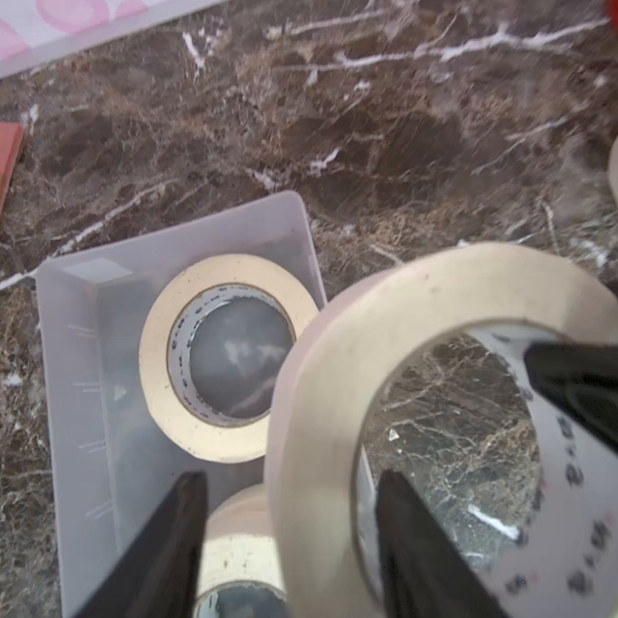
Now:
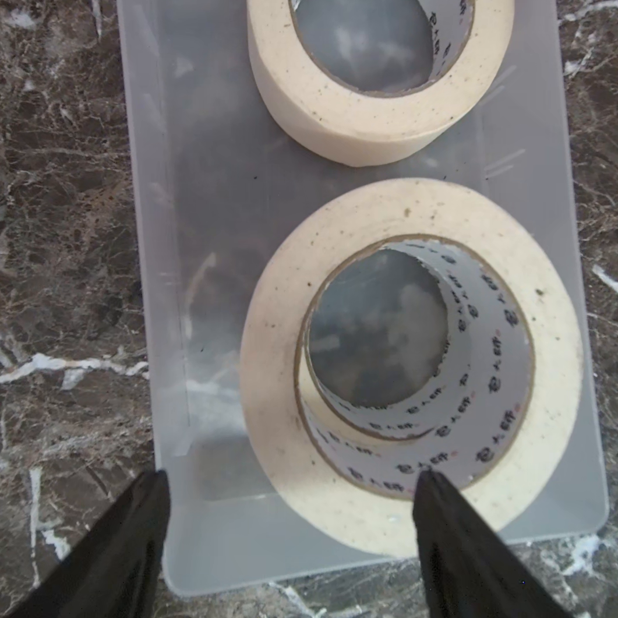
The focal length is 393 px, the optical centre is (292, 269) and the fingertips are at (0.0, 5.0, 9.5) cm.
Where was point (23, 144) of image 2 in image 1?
[12, 471]
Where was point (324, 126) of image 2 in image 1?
[197, 456]
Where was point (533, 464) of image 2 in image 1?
out of view
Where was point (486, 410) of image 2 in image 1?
out of view
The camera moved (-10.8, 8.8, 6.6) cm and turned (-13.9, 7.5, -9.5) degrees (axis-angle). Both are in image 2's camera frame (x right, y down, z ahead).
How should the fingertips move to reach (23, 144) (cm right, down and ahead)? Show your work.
In image 1: (12, 471)
Lens distortion: small, but non-square pixels can throw off triangulation
Depth by eye ≈ 19.5 cm
Right of the camera ≈ -13.3 cm
Down from the camera ≈ -5.8 cm
From the fingertips = (right, down, depth) − fingertips = (-13.3, -5.8, 19.5) − (0.0, 5.0, 9.5) = (-13.3, -10.8, 10.0) cm
Between the fingers? no
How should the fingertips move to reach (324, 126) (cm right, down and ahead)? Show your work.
In image 1: (197, 456)
Lens distortion: small, but non-square pixels can throw off triangulation
Depth by eye ≈ 16.4 cm
Right of the camera ≈ 1.3 cm
Down from the camera ≈ -5.6 cm
From the fingertips = (right, down, depth) − fingertips = (1.3, -5.6, 16.4) − (0.0, 5.0, 9.5) = (1.3, -10.6, 6.9) cm
Between the fingers? no
